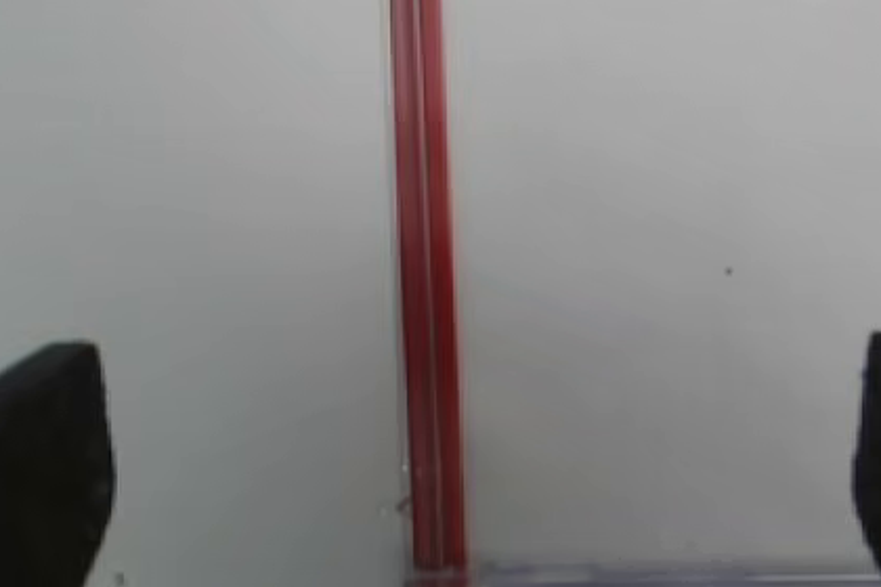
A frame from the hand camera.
Input: If the hand keeps moving straight where it points, how far until the fingertips are level with the red strip?
Output: 0.086 meters
Input: left or right of the gripper, the red strip?
Output: left
